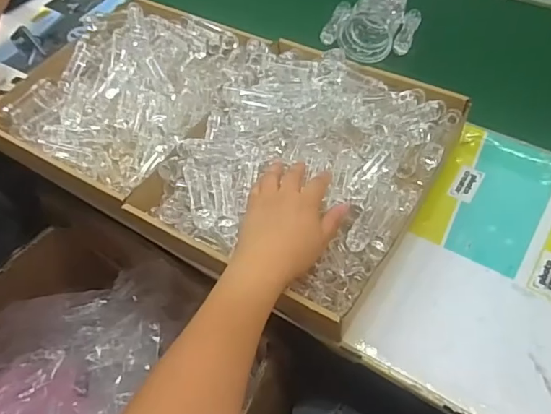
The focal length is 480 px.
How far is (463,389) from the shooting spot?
43.9 centimetres

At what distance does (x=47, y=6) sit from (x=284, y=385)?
0.75 m

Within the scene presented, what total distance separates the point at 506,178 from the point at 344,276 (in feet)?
0.81

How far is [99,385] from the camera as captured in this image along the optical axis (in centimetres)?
71.4

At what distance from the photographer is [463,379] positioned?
443 mm

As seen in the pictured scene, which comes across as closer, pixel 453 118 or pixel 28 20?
pixel 453 118

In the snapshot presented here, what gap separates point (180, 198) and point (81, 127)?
0.641 ft

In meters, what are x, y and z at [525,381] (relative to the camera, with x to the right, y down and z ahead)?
(0.229, 0.160, 0.430)

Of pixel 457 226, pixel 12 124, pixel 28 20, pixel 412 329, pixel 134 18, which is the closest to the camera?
pixel 412 329

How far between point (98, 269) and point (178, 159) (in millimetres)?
434

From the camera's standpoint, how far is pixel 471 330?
1.516 ft

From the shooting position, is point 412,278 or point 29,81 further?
point 29,81

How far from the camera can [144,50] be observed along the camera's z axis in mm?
669

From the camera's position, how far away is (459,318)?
0.47m

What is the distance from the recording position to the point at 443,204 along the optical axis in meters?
0.54

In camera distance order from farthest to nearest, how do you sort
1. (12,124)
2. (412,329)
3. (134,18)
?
(134,18) → (12,124) → (412,329)

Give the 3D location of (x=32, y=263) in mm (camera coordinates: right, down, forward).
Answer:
(-365, 85, 752)

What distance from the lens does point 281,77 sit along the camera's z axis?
2.039 feet

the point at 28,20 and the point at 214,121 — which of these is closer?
the point at 214,121

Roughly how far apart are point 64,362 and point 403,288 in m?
0.53

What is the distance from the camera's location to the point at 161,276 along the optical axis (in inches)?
27.84

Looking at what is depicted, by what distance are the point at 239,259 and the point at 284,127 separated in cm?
20.1

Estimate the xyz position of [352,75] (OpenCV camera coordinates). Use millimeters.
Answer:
(96, -164, 602)
